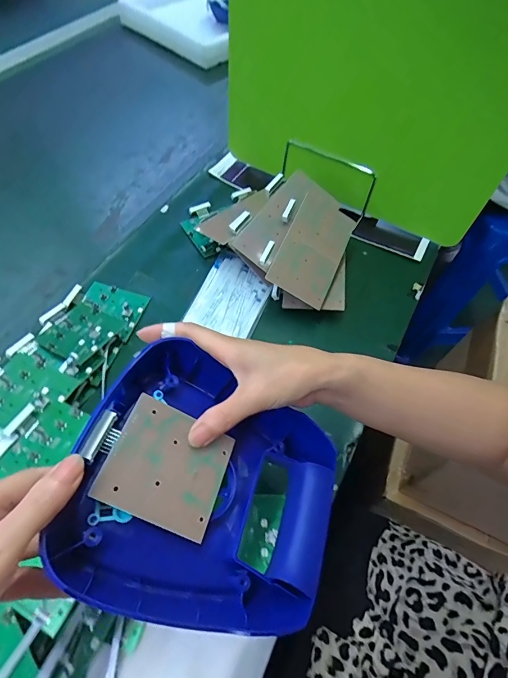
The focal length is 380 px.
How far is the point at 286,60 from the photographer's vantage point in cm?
43.6

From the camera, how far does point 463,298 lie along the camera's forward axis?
3.594 feet

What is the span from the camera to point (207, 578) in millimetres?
254

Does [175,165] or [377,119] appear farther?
[175,165]

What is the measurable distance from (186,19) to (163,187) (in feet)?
2.744

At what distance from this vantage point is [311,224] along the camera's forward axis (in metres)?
0.507

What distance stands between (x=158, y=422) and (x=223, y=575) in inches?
4.39

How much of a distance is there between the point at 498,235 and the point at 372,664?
3.040 feet

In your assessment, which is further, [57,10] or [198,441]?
[57,10]

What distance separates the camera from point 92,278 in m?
0.515

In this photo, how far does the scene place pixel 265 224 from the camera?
524mm

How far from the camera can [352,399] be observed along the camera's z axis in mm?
301

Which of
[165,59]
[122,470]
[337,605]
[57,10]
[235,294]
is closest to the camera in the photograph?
[122,470]

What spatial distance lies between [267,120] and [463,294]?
80.2 centimetres

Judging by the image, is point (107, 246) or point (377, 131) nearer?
point (377, 131)

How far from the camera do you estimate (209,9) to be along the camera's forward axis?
1075 mm

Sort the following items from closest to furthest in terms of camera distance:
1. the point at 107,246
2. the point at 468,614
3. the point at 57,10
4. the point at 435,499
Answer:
the point at 468,614 → the point at 107,246 → the point at 435,499 → the point at 57,10

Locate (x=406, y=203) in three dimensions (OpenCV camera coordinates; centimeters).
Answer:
(20.2, -17.9, 50.8)

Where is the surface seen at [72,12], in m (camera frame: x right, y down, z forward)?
(-0.635, -1.143, 1.341)

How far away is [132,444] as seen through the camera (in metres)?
0.260

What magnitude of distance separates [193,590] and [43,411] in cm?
23.5

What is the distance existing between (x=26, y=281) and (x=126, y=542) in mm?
423

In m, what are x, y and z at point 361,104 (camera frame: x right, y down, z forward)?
(0.104, -0.227, 0.371)
